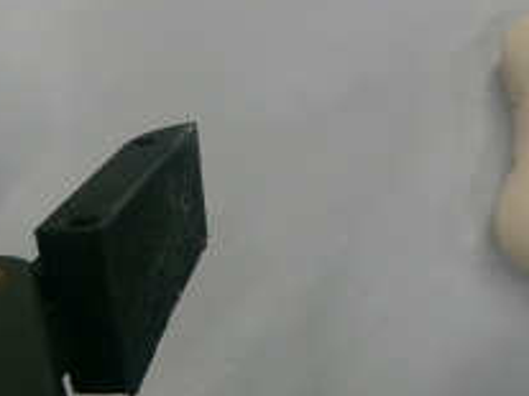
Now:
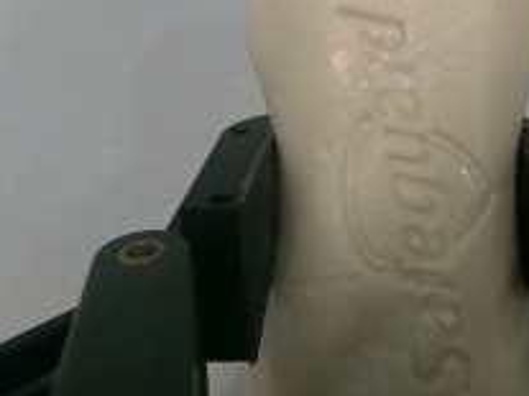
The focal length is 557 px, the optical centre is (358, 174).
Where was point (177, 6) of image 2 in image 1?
[410, 14]
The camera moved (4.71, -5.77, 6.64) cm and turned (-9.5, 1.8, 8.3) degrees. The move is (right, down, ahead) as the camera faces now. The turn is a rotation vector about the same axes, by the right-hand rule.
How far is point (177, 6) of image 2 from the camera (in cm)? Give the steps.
Match in image 1: (410, 14)
Lens distortion: small
Without the rotation = (410, 14) rotated by (9.5, -1.8, -8.3) degrees = (363, -96)
Parallax in x = 363 − 177 = 186 px
Pixels from centre = 363 − 358 = 5 px
Depth = (focal length × move right − pixels from centre × move ahead) / parallax = (557 × 4.71 − 5 × 6.64) / 186 = (2623.47 − 33.2) / 186 = 2590.27 / 186 = 13.9 cm
